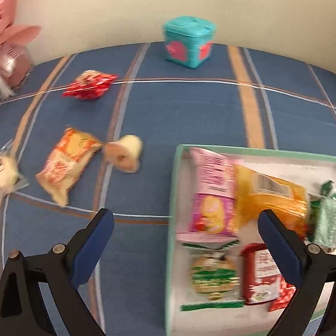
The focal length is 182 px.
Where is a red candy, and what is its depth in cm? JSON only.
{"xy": [88, 87], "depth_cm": 24.0}
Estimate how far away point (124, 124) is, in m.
0.251
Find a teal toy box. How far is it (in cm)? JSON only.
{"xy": [188, 41], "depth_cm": 25.9}
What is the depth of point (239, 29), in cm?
34.9
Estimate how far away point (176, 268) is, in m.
0.171
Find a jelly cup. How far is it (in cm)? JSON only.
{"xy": [124, 151], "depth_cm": 20.0}
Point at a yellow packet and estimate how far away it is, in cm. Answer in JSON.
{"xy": [271, 196], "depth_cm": 16.0}
